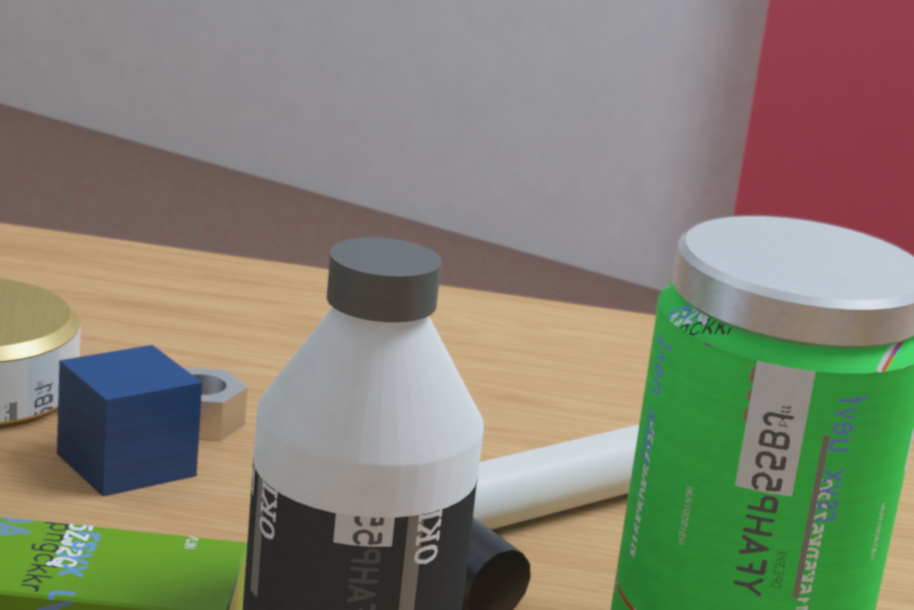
The depth at the spot at (300, 146) is 327.2 cm.
The bottle at (365, 450) appears at a camera distance of 46.9 cm.
Of the cube at (128, 419) and the spot at (43, 176), the one with the larger depth is the spot at (43, 176).
Out of the spot at (376, 499) and the spot at (631, 550), closest to the camera is the spot at (376, 499).
